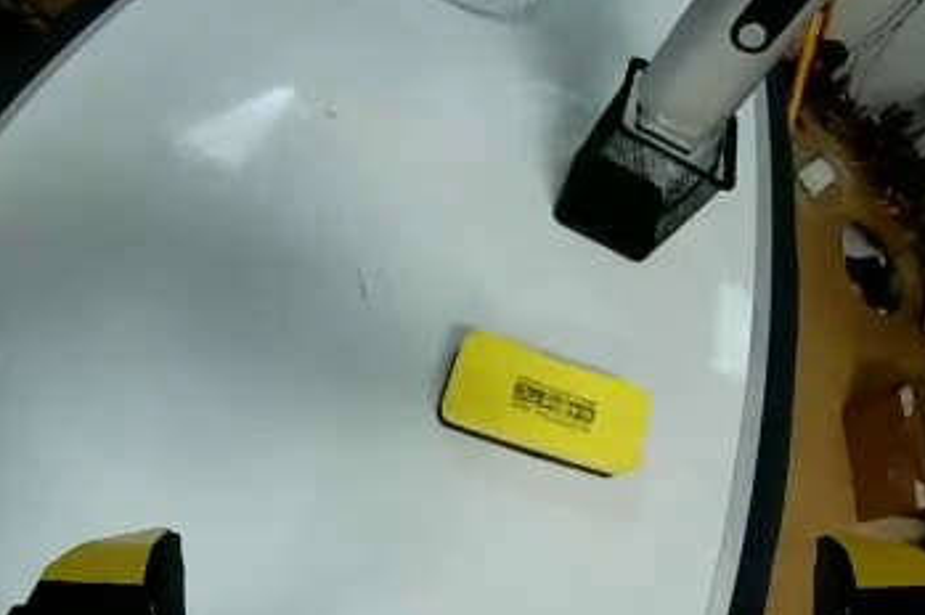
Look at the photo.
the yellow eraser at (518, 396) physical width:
51 mm
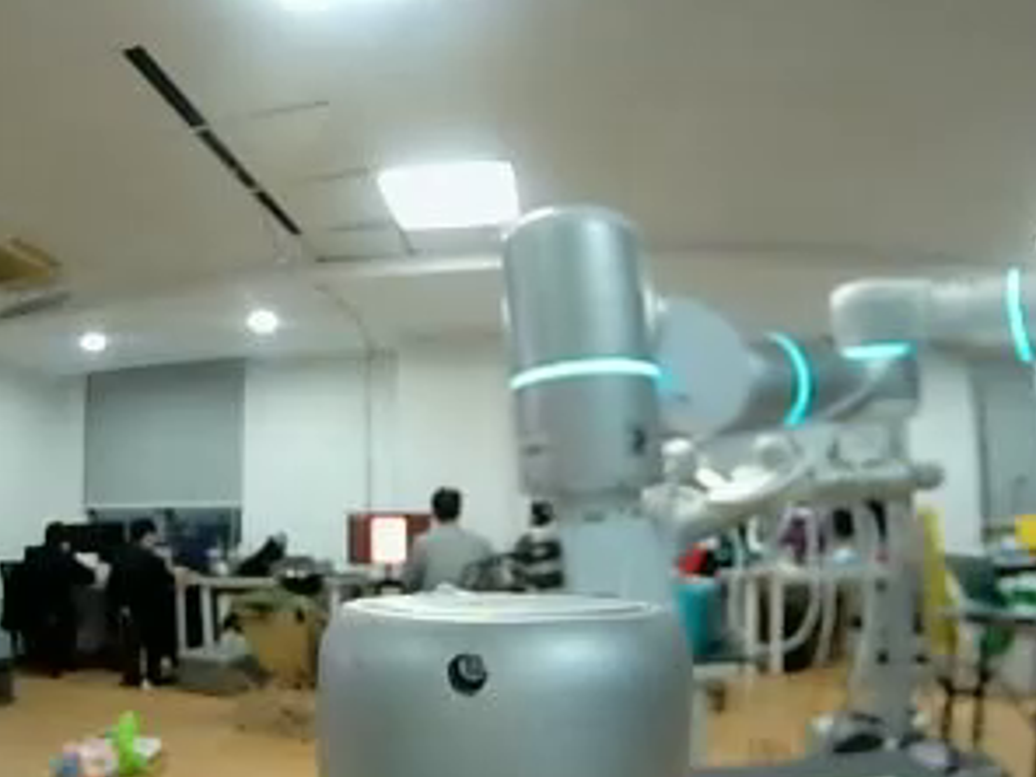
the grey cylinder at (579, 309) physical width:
90 mm
